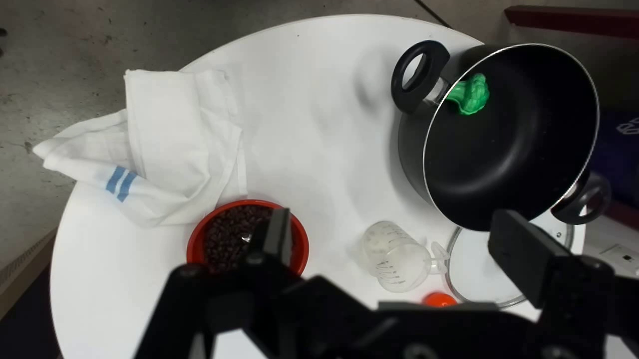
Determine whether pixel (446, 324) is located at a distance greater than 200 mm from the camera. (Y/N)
N
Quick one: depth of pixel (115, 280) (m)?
0.540
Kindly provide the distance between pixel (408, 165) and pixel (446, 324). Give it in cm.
42.8
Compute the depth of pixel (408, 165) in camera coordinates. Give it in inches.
19.9
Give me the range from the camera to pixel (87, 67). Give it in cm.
129.8
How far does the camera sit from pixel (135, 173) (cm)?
50.0
